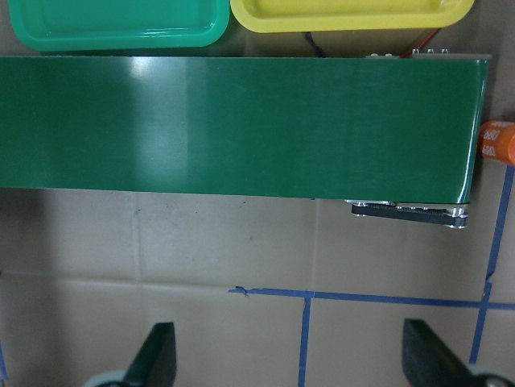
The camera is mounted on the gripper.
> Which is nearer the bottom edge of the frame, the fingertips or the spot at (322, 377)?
the spot at (322, 377)
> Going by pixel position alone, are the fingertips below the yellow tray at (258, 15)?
yes
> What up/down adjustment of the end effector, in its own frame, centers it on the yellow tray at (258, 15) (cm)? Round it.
up 23
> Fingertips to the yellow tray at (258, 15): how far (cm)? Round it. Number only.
37
